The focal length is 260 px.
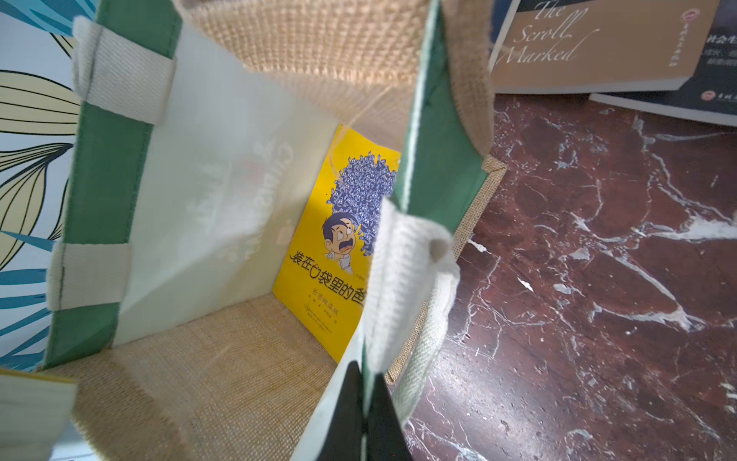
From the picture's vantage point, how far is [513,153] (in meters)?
0.25

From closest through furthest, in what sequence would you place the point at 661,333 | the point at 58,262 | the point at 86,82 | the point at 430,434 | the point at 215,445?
the point at 86,82 < the point at 58,262 < the point at 215,445 < the point at 661,333 < the point at 430,434

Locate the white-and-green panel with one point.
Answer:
(435,160)

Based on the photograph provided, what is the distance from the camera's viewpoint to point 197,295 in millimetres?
246

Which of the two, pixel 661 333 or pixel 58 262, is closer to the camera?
pixel 58 262

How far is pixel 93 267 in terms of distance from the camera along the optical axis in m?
0.17

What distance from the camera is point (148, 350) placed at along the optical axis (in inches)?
8.48

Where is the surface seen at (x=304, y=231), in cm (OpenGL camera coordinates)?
(-6.7, -0.5, -30.7)

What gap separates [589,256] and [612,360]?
0.08m

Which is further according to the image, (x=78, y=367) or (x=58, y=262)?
(x=78, y=367)

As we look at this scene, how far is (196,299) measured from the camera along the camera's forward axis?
9.74 inches

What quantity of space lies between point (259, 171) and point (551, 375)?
0.32 m

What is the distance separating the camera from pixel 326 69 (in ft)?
0.24

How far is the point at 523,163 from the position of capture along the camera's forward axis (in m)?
0.25

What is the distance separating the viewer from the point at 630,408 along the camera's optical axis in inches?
8.27

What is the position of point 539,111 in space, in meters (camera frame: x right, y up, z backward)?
(0.167, 0.101, -0.243)

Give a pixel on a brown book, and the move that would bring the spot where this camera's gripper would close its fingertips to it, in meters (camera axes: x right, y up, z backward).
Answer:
(599, 43), offset (0.186, 0.185, -0.108)

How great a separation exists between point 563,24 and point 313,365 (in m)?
0.37

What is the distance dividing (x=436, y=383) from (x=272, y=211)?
0.812 ft
